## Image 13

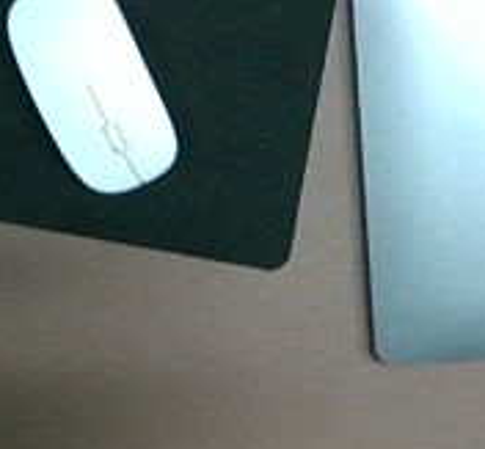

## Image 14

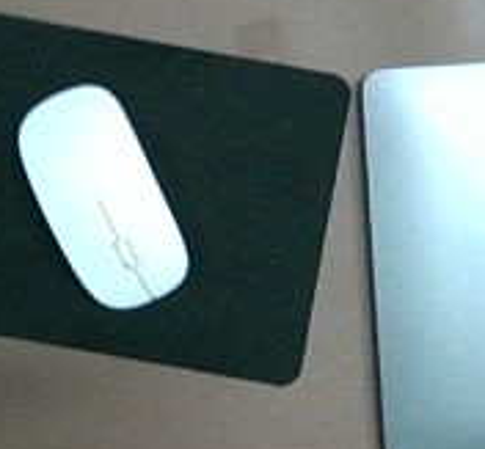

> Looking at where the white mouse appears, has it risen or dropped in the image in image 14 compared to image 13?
dropped
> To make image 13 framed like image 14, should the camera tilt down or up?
up
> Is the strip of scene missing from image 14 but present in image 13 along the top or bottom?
bottom
